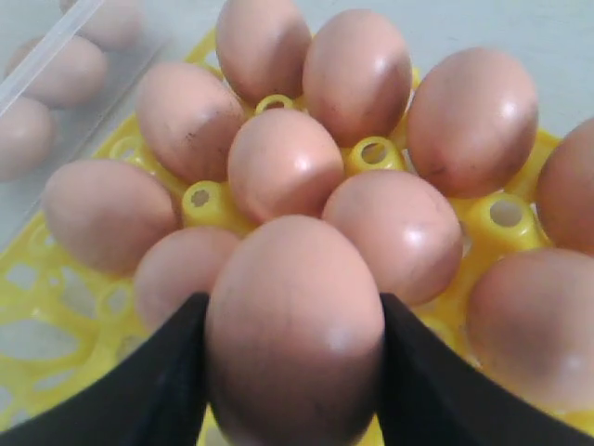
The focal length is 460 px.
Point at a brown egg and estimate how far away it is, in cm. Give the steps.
Pixel: (295, 325)
Edge pixels: (206, 331), (383, 331)
Apparent size = 383 - 206 = 177 px
True size ≈ 3.8 cm
Distance from the camera = focal length · true size / apparent size = 460 · 3.8 / 177 = 9.9 cm
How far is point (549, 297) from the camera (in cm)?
11.2
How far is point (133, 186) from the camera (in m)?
0.168
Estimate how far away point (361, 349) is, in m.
0.092
